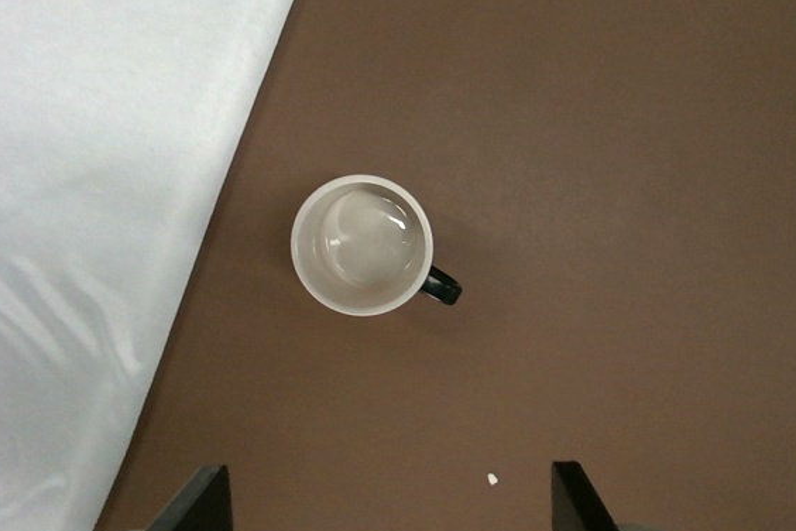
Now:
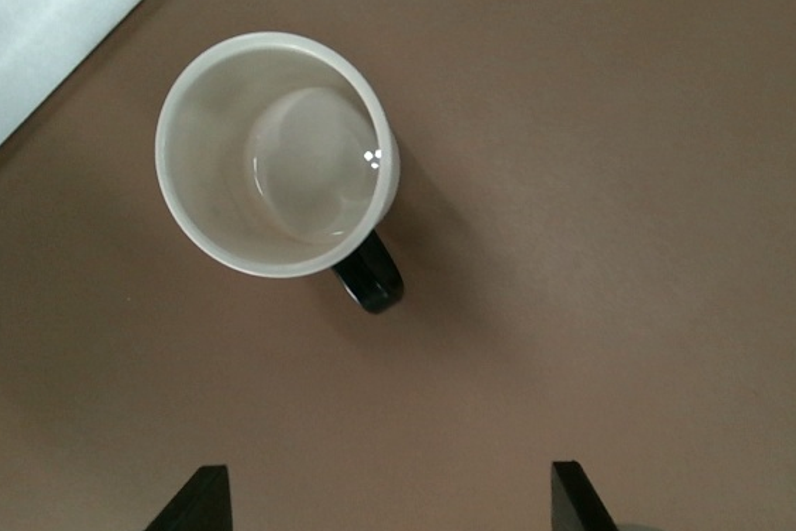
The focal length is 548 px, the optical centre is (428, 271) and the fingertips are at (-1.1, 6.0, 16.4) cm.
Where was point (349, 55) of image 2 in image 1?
[363, 168]
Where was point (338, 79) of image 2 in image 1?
[365, 184]
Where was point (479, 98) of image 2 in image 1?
[445, 151]
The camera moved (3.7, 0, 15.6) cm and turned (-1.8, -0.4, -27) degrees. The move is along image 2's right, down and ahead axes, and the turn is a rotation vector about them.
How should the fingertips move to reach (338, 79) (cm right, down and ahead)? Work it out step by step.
Match in image 1: (365, 184)
Lens distortion: small
Without the rotation = (365, 184) rotated by (1.8, 0.4, 27) degrees = (419, 149)
Shift in x = 419 - 338 = 81 px
Pixels from centre = 419 - 428 = -9 px
Depth = (focal length * move right - pixels from centre * move ahead) / shift = (548 * 3.7 - (-9) * 15.6) / 81 = (2027.6 - (-140.4)) / 81 = 2168 / 81 = 26.8 cm
Right of the camera = (x - centre x) * depth / focal length = (338 - 428) * 26.8 / 548 = -4.4 cm
Down from the camera = (y - centre y) * depth / focal length = (79 - 271) * 26.8 / 548 = -9.4 cm
Offset = (right, down, depth) - fingertips = (-4.4, -9.4, 26.8) - (-1.1, 6.0, 16.4) = (-3.3, -15.4, 10.4) cm
Would closing now pinch that exact spot? no
